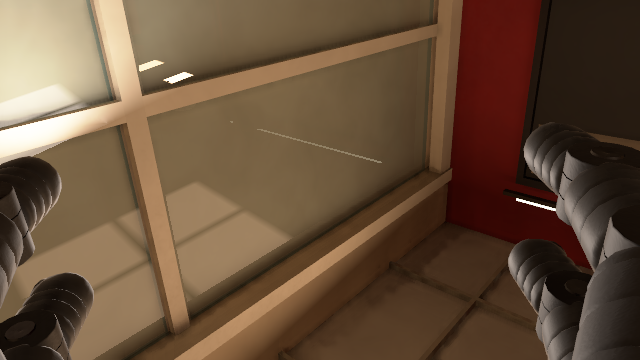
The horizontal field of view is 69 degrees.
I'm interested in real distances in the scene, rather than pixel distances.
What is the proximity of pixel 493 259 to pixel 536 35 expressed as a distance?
1.70 metres

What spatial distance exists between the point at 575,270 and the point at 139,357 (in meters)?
2.22

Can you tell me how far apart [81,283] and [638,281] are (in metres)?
0.14

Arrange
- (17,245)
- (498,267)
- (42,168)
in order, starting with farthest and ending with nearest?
(498,267) > (42,168) > (17,245)

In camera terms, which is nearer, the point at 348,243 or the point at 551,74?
the point at 348,243

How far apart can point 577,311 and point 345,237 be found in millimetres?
2752

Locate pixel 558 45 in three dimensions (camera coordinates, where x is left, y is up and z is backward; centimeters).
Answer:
(-157.4, 88.7, -309.5)

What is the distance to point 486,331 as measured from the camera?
9.891 feet

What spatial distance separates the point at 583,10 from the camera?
115.46 inches

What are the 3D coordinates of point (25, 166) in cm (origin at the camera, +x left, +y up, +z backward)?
(7.3, 0.3, -11.7)

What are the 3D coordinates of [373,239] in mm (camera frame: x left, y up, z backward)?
(-387, -430, -3389)

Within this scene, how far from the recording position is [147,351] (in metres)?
2.07

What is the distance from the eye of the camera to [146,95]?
175.0cm

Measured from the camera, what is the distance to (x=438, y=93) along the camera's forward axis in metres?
3.39

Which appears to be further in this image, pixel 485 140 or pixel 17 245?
pixel 485 140

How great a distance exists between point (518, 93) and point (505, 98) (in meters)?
0.10

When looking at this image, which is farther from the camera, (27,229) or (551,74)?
(551,74)

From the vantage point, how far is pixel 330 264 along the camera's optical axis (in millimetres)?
2743

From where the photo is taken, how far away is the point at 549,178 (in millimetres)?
117

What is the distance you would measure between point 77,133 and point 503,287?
296.6cm

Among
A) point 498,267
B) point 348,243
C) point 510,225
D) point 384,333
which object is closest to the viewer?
point 348,243

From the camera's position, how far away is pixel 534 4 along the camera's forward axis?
125.14 inches

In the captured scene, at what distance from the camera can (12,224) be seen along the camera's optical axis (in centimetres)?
9.7
